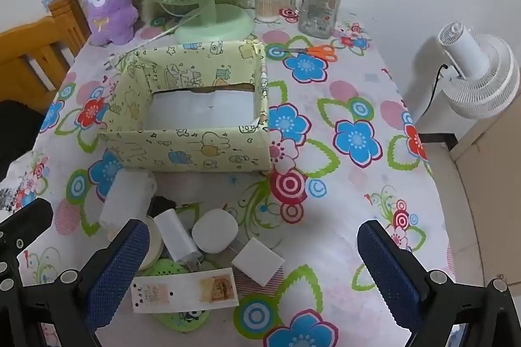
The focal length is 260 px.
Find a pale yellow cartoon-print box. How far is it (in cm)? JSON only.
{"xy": [189, 153], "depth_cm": 28.5}
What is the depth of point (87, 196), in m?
0.320
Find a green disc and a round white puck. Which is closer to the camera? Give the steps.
Green disc: at (182, 320), depth ~ 23.5 cm
Round white puck: at (214, 231), depth ~ 28.6 cm
Depths: 23.5 < 28.6
Answer: green disc
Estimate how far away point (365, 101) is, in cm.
40.7
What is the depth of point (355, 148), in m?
0.359
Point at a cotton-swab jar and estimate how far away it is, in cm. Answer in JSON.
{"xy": [267, 3], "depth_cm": 48.8}
